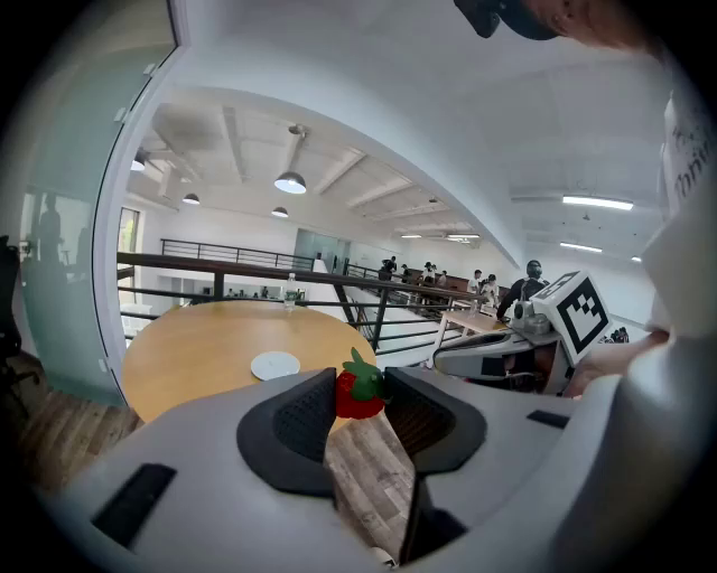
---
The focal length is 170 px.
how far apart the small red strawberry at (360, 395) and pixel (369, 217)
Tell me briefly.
Approximately 7.61 m.
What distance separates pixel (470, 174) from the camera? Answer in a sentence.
The depth is 1.90 m.
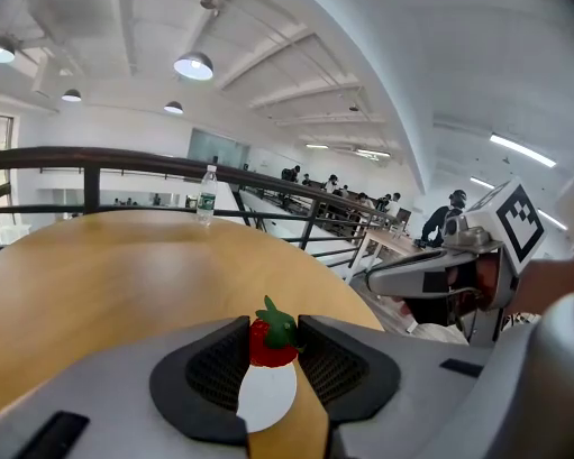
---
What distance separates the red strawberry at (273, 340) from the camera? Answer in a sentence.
The red strawberry at (273, 340) sits about 0.09 m away.
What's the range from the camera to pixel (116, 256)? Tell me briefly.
Around 0.29 m.
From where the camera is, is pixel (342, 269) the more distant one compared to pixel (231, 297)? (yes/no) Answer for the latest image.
yes
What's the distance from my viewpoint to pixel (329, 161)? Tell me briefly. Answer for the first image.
4.10 m, roughly.
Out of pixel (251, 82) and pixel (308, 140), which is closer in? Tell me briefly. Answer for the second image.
Pixel (251, 82).
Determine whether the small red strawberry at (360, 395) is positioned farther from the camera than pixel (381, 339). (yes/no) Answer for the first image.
no
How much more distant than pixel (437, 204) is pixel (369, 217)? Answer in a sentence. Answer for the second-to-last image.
Pixel (369, 217) is farther by 2.29 m.
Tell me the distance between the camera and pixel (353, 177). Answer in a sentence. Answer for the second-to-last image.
I'd estimate 4.76 m.
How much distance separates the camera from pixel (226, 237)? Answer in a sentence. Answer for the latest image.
The depth is 0.58 m.
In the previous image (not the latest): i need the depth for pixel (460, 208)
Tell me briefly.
Maybe 2.04 m.
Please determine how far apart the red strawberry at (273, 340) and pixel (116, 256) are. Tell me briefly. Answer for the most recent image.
Straight line: 0.44 m.
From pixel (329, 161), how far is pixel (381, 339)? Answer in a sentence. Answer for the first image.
It comes to 4.82 m.
